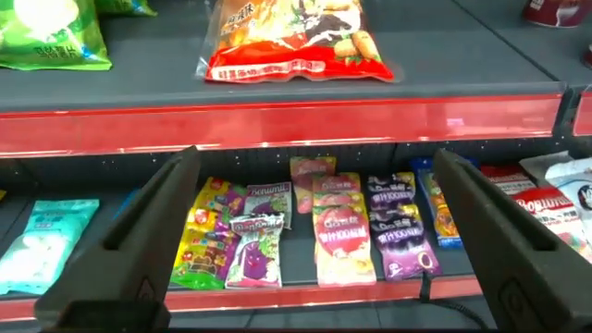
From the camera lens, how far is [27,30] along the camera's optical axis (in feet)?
0.931

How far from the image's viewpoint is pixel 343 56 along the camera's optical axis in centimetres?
27.8

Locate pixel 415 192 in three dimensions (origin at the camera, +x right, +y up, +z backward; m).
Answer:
(0.274, -0.048, -0.694)

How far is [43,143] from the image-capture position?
0.894ft

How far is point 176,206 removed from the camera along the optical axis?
0.339 ft

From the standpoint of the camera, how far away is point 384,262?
59.1cm

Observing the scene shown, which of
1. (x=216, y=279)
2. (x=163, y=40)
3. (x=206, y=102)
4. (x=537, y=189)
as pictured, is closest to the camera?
(x=206, y=102)

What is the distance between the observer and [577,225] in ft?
2.086

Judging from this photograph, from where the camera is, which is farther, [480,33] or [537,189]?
[537,189]

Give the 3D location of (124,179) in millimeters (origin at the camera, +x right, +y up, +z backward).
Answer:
(-399, -19, -713)

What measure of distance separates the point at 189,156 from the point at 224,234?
20.72 inches

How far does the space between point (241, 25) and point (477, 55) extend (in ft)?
0.832

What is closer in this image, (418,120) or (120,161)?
(418,120)

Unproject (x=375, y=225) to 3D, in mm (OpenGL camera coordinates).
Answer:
(168, -113, -645)

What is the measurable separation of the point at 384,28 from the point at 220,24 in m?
0.205

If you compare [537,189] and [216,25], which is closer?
[216,25]

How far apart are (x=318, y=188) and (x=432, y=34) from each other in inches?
15.76

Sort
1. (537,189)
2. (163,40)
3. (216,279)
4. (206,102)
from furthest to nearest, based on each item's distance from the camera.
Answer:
1. (537,189)
2. (216,279)
3. (163,40)
4. (206,102)

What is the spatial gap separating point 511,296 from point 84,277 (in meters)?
0.109

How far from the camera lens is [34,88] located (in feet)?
0.923

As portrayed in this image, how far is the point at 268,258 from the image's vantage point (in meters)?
0.577

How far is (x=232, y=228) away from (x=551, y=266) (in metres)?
0.579

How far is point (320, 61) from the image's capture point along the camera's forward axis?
27.9 centimetres
